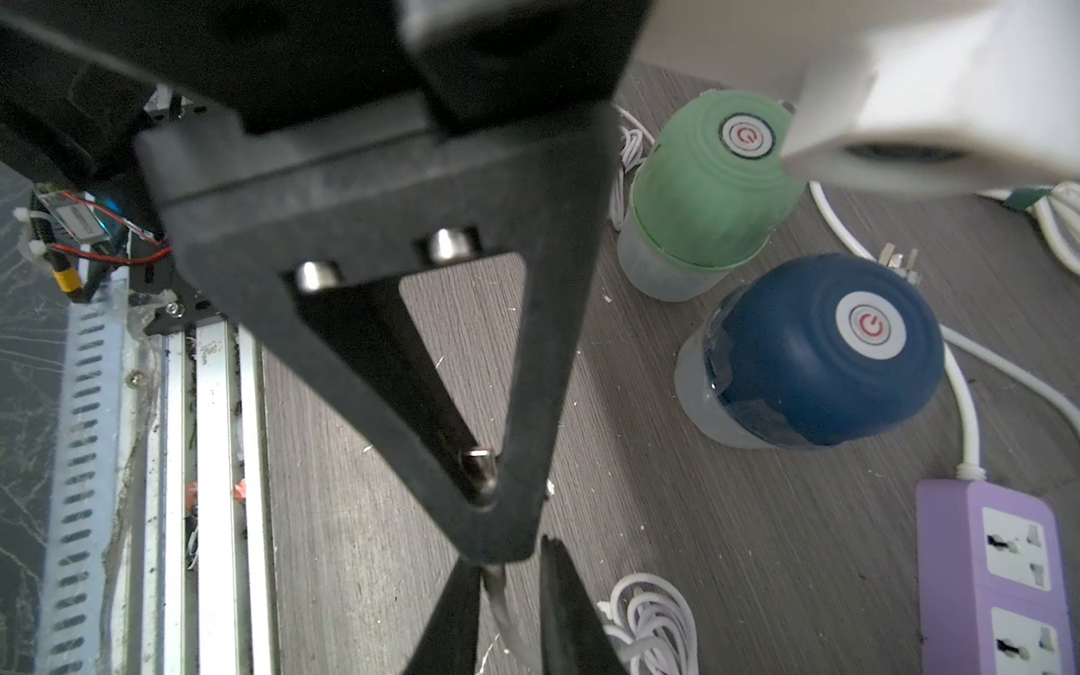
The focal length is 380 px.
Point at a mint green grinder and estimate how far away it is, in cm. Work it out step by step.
Pixel: (714, 195)
Endpoints: (650, 153), (768, 240)
Span in pixels = √((768 − 650)² + (240 − 153)²) = 147 px
True span ≈ 7.8 cm
Distance from the camera = focal length × true span ÷ span in pixels = 380 × 7.8 ÷ 147 = 20.2 cm
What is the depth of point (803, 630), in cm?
22.3
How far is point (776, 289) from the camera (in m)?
0.177
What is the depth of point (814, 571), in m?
0.233
